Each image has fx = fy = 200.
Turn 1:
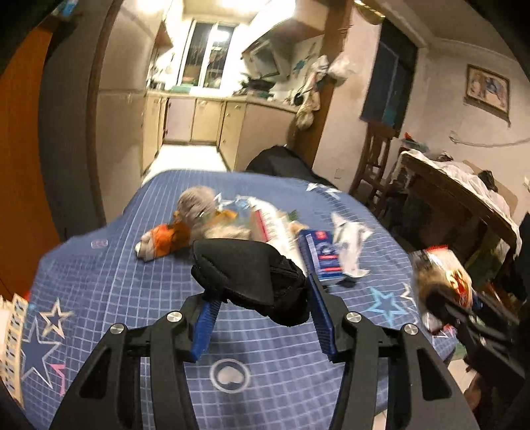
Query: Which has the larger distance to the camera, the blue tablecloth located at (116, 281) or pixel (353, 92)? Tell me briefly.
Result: Pixel (353, 92).
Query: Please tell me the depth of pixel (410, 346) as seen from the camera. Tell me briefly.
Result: The camera is 2.0 inches from pixel (410, 346).
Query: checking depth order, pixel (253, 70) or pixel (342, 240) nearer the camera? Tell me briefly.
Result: Pixel (342, 240) is closest.
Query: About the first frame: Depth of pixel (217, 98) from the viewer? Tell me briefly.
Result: Pixel (217, 98) sits about 97.8 inches away.
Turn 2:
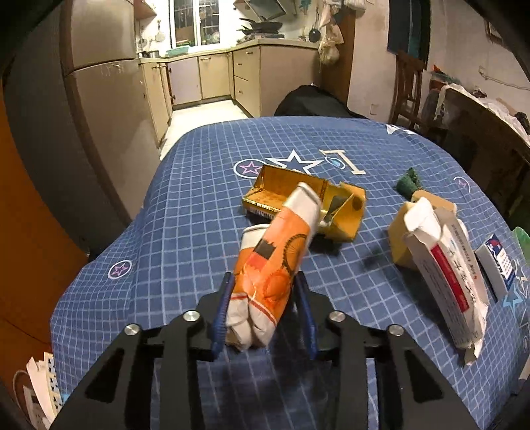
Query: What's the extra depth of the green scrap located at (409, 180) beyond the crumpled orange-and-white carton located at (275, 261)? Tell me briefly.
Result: Estimated 3.6 inches.
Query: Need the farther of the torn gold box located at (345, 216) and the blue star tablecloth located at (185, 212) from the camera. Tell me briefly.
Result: The blue star tablecloth is more distant.
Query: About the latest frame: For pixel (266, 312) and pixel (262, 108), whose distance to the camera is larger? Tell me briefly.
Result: Probably pixel (262, 108).
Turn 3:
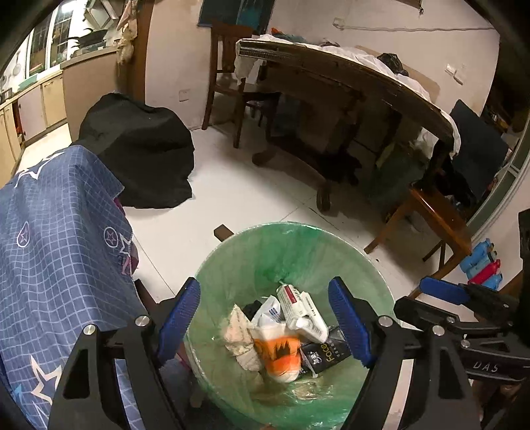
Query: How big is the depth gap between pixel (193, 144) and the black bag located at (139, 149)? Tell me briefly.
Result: 18.4 inches behind.
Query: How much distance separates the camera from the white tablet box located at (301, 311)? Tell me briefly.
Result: Depth: 9.3 inches.
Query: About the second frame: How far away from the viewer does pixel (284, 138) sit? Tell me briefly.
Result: It's roughly 11.3 inches from the lens.
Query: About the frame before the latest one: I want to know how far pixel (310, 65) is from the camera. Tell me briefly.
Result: I'd estimate 45.1 inches.
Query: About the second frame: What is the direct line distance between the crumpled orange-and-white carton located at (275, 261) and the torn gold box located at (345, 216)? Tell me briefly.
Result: Best guess: 2.8 inches.
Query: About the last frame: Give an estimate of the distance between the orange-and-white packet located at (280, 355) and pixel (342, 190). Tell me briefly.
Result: About 46.6 inches, straight-line.
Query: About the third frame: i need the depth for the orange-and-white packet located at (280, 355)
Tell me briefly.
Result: Roughly 8.5 inches.
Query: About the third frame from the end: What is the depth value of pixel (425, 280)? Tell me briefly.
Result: It's roughly 5.2 inches from the lens.
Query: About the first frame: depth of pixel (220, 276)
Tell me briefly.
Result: Close to 3.7 inches.
